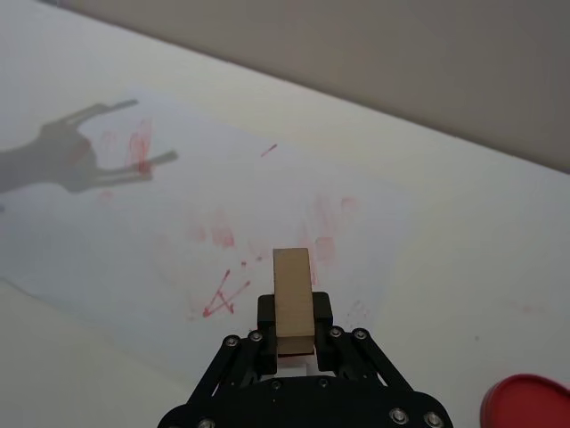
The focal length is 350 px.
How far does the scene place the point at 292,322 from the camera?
156 mm

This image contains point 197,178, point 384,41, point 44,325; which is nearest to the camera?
point 44,325

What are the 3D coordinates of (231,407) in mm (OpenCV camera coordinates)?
(-16, 56, 102)

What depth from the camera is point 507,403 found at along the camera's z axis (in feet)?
0.606

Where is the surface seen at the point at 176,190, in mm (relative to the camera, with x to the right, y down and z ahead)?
(-80, -17, 256)

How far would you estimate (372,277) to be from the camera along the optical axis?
0.758ft

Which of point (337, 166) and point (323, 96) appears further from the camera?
point (323, 96)

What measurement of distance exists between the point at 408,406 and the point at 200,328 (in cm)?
13.7

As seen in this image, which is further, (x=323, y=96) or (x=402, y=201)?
(x=323, y=96)

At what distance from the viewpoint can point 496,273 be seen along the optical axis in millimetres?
240

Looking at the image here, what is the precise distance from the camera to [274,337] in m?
0.151

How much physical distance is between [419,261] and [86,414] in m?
0.216

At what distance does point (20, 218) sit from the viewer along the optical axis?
235 mm

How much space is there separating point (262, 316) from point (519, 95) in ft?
1.062

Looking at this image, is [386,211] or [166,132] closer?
[386,211]

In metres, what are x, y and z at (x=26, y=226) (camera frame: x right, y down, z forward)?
(-0.174, 0.009, 0.232)

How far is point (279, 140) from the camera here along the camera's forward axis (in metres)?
0.289

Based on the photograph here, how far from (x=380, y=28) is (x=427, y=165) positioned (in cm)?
14.3

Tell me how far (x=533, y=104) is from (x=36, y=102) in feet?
1.459

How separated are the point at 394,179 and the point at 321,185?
0.196 feet

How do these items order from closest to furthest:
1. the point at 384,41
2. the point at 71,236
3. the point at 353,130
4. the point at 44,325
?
the point at 44,325 → the point at 71,236 → the point at 353,130 → the point at 384,41

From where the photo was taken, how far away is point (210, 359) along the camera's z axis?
0.199 m

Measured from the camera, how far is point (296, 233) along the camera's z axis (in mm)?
244
